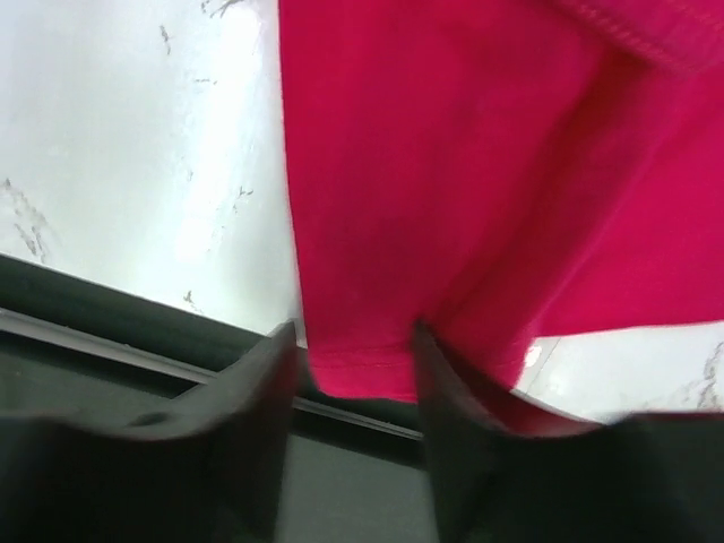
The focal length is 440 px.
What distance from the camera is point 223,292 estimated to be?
14.7 centimetres

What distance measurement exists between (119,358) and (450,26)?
152mm

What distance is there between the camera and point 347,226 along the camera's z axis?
133 millimetres

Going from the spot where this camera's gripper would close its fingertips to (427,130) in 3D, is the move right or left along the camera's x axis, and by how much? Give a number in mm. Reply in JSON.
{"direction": "right", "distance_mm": 20}

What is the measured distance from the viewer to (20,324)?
152mm

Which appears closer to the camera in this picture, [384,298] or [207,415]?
[207,415]

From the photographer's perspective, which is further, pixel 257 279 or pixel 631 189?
pixel 257 279

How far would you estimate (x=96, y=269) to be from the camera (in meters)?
0.14

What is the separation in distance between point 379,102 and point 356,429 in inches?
4.73

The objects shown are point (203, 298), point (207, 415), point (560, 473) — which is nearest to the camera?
point (560, 473)

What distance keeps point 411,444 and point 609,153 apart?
0.411 feet

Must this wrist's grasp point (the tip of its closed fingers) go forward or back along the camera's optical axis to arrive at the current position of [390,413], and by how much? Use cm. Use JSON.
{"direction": "forward", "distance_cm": 2.3}

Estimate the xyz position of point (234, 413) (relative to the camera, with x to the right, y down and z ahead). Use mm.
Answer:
(-22, 25, 78)

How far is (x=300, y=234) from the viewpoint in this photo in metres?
0.14

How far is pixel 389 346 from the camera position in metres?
0.15

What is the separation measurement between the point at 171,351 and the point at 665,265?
16.7 centimetres

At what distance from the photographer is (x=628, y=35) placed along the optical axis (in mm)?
109

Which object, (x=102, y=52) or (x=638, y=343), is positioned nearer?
(x=102, y=52)

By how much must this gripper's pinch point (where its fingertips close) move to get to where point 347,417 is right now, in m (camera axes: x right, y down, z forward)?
(-0.003, 0.036, 0.023)

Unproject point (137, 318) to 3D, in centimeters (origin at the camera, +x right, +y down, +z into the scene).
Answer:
(-7.7, 1.6, 15.2)

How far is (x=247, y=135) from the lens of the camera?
0.13 meters

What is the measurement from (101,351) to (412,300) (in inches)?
4.40

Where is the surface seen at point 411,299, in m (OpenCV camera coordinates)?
(0.016, 0.008, 0.142)

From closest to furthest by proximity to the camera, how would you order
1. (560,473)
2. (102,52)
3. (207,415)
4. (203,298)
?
(560,473), (207,415), (102,52), (203,298)

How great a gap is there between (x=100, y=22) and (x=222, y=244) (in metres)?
0.07

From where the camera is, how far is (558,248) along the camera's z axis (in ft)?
0.42

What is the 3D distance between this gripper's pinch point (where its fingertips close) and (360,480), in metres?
0.07
